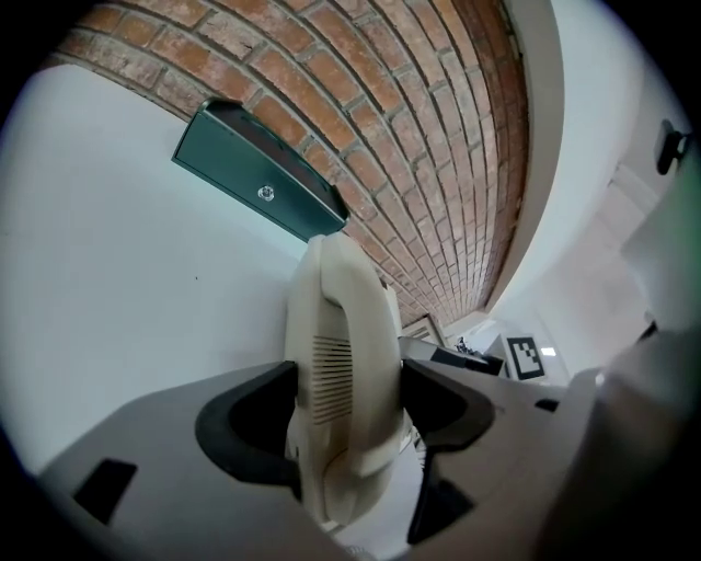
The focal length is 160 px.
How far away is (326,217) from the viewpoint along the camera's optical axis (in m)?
0.239

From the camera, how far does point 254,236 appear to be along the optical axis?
0.599ft

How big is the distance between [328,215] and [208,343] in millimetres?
213

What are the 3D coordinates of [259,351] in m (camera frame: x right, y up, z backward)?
(-0.081, -0.063, -0.130)

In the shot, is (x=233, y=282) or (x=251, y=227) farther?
(x=251, y=227)

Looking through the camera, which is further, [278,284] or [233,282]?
[278,284]

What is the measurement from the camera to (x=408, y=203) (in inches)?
16.70

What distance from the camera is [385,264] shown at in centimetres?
62.1

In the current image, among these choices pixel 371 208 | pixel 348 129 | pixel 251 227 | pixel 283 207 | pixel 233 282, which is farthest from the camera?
pixel 371 208

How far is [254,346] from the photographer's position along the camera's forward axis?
12.8cm

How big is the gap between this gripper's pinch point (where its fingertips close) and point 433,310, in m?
1.420

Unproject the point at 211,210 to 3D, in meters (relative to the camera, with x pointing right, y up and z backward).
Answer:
(-0.152, 0.077, -0.142)

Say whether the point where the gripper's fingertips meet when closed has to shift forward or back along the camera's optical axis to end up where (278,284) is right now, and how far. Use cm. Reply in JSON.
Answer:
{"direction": "forward", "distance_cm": 7.4}

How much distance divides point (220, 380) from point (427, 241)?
0.659 metres

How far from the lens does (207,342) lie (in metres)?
0.098

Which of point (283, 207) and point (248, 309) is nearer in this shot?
point (248, 309)

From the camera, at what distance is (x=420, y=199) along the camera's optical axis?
0.424 metres

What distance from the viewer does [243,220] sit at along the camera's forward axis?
177mm

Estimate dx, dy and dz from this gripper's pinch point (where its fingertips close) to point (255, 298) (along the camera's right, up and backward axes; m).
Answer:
(-0.102, 0.036, -0.041)

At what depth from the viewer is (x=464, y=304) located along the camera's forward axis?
1.541m

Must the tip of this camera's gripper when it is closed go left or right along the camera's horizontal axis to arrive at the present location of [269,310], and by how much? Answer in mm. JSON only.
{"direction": "left", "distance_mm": 90}

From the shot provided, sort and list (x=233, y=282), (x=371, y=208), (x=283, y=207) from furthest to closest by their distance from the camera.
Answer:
(x=371, y=208) → (x=283, y=207) → (x=233, y=282)

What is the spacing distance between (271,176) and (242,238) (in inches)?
3.19

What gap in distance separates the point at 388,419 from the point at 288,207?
0.791ft

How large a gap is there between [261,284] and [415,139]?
0.416 metres

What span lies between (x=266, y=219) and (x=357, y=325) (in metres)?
0.211

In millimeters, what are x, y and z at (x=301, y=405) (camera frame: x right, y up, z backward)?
(-26, -66, -73)
